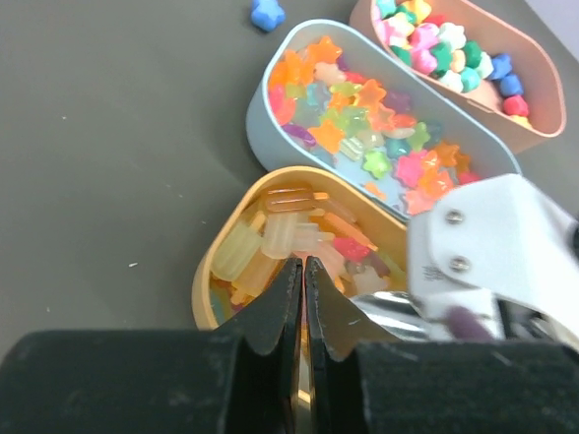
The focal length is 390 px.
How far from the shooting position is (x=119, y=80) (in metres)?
0.21

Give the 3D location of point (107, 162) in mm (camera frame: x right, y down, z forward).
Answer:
(-94, -28, 200)

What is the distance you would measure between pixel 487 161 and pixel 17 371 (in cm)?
29.9

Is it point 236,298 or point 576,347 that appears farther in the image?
point 236,298

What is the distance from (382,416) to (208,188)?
196 millimetres

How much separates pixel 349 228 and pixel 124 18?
0.595 feet

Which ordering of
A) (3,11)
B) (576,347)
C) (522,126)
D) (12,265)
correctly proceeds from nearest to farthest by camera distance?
1. (576,347)
2. (12,265)
3. (3,11)
4. (522,126)

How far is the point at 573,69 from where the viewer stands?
43.3cm

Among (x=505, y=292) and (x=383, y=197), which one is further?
(x=383, y=197)

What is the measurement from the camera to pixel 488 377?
0.03 metres

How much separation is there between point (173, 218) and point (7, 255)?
0.07m

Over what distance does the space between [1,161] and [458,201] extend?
0.20 m

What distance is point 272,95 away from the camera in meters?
0.22

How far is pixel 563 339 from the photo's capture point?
0.11 metres

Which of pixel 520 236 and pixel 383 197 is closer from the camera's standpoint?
pixel 520 236

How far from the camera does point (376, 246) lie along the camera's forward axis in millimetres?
224

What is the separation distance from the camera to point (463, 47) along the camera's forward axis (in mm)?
312

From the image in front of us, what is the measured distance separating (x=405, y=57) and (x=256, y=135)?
125 millimetres

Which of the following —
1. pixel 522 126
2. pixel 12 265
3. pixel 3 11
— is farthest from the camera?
pixel 522 126

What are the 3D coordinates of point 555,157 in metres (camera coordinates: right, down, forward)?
(0.257, -0.057, 0.360)

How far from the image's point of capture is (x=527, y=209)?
12.3 centimetres

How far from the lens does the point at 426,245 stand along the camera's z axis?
0.452ft

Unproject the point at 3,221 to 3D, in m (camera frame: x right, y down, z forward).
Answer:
(-0.128, 0.002, 0.174)
